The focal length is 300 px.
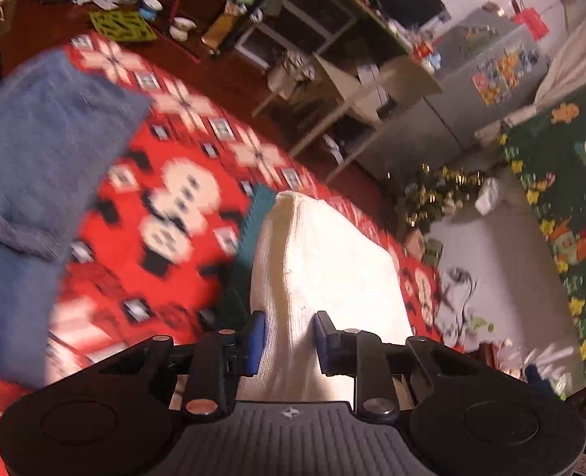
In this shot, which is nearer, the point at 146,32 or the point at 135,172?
the point at 135,172

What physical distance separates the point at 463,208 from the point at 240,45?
1.686 meters

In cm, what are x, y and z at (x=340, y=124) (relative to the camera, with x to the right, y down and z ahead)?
(29.8, -70.9, 177.7)

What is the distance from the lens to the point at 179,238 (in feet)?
0.912

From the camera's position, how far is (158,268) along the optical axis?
0.249 m

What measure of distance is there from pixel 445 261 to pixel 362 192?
627mm

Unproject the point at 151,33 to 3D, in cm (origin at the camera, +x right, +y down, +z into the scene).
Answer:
(-66.6, -98.1, 106.8)

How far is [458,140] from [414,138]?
0.288 metres

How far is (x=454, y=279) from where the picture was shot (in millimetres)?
636

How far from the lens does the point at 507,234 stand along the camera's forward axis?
4.114 ft

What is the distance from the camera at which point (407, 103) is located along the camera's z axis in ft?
3.625

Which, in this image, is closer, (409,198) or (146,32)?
(146,32)

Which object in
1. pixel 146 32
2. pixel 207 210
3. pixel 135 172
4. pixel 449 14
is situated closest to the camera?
pixel 135 172

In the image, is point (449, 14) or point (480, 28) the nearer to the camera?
point (480, 28)

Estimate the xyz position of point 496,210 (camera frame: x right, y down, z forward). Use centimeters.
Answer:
(110.8, -16.2, 137.0)

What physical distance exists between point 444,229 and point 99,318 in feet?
5.876

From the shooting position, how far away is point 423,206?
1.644 m

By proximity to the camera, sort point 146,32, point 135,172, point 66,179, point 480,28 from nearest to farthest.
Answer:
point 66,179
point 135,172
point 146,32
point 480,28

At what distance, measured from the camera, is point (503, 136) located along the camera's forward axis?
1222mm

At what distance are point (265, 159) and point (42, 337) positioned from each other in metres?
0.363

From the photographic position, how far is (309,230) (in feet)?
0.632

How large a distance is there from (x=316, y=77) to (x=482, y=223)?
1252mm

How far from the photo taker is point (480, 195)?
137.9 centimetres
